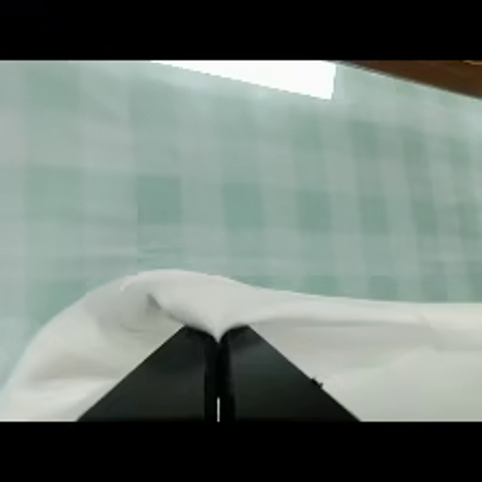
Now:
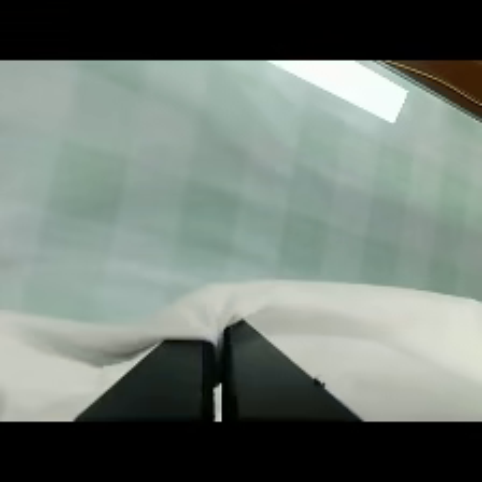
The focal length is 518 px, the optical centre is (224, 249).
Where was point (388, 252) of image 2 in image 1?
[250, 193]
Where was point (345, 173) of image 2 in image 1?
[186, 131]
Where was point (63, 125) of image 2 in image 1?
out of view
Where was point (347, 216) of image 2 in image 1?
[198, 168]
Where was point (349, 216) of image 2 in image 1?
[200, 167]
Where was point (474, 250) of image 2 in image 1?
[341, 175]
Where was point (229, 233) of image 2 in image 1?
[80, 204]
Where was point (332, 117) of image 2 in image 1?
[160, 85]
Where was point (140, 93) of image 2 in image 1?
out of view
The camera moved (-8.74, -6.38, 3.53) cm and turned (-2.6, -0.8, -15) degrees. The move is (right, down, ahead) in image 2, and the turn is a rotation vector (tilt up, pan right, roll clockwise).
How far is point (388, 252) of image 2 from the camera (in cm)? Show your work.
In image 1: (250, 193)
Lens distortion: small
With the camera's turn undone = (250, 193) rotated by (2.6, 0.8, 15) degrees = (274, 179)
Parallax in x = 274 - 388 = -114 px
Pixels from centre = 274 - 224 = 50 px
Depth = (focal length · move right - pixels from centre · move ahead) / parallax = (518 · (-8.74) - 50 · 3.53) / (-114) = (-4527.32 - 176.5) / (-114) = -4703.82 / (-114) = 41.3 cm
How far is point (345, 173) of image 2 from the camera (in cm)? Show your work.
In image 1: (186, 131)
Lens distortion: small
With the camera's turn undone = (186, 131) rotated by (2.6, 0.8, 15) degrees = (228, 101)
Parallax in x = 228 - 345 = -117 px
Pixels from centre = 228 - 224 = 4 px
Depth = (focal length · move right - pixels from centre · move ahead) / parallax = (518 · (-8.74) - 4 · 3.53) / (-117) = (-4527.32 - 14.12) / (-117) = -4541.44 / (-117) = 38.8 cm
